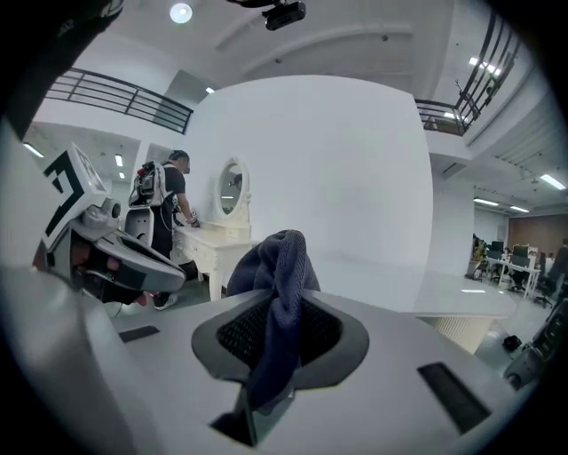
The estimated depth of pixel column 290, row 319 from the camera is 0.079 meters.
